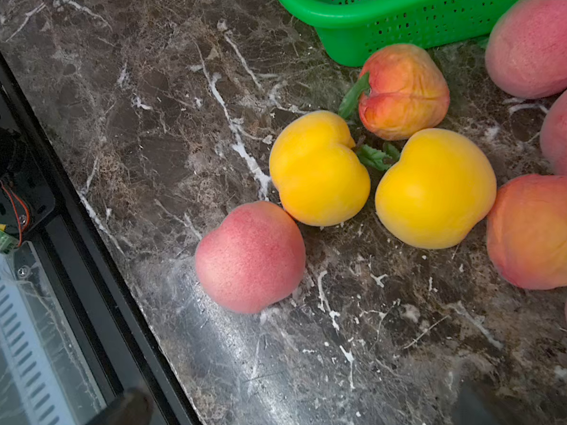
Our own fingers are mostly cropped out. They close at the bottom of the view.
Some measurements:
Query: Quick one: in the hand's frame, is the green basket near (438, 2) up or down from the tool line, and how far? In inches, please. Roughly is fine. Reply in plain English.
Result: For the arm to point straight at the green basket near (438, 2), its up/down shift in the gripper frame is 4 inches up.
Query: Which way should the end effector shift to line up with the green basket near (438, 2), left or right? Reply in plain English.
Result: The lateral correction needed for the green basket near (438, 2) is to the right.
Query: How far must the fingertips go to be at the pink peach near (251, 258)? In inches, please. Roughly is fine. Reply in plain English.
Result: The distance from the fingertips to the pink peach near (251, 258) is 5 inches.
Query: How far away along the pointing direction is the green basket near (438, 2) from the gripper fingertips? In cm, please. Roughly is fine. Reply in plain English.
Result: The fingertips would draw even with the green basket near (438, 2) after a forward move of 20 centimeters.
